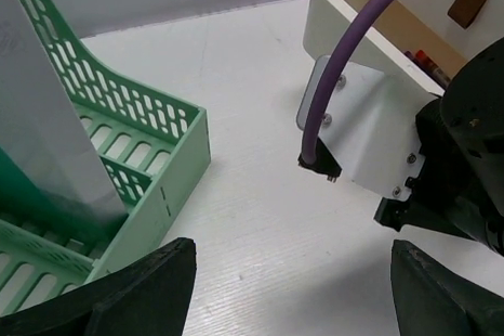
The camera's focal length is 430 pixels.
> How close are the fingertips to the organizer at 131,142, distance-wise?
36.2 cm.
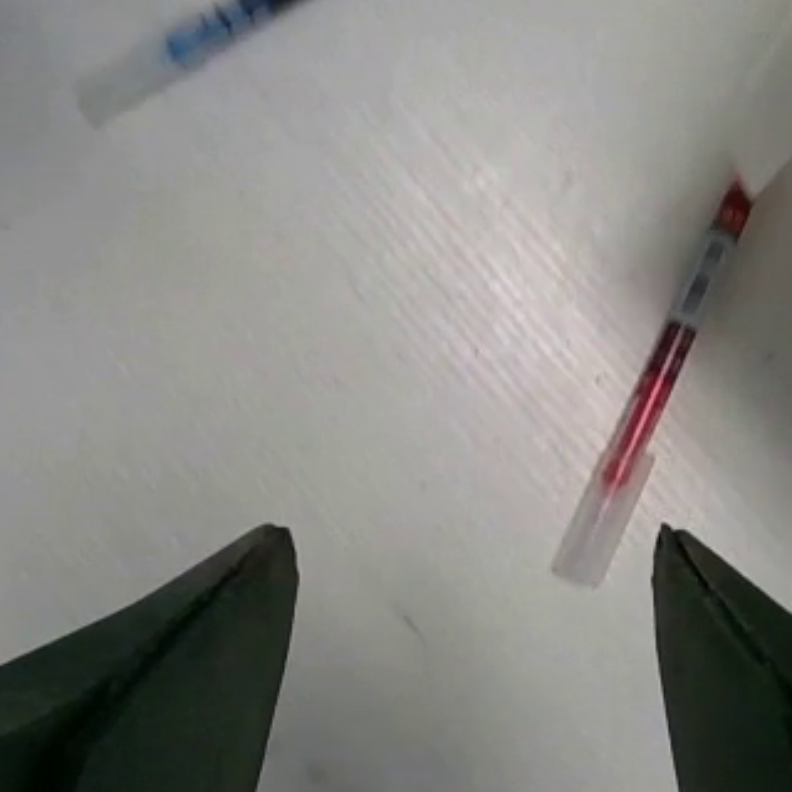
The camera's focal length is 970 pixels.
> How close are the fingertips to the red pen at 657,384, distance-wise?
15.6 cm.
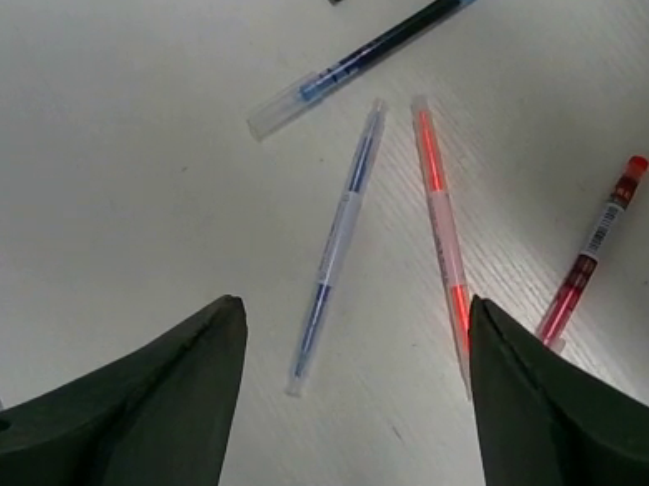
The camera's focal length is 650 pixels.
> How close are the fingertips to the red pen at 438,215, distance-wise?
17.3 cm.
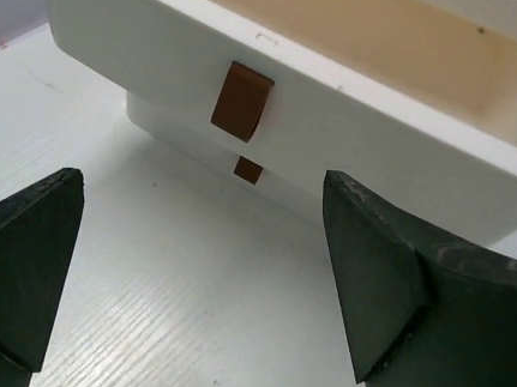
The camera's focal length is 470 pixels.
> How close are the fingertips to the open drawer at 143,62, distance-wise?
10.6 cm.
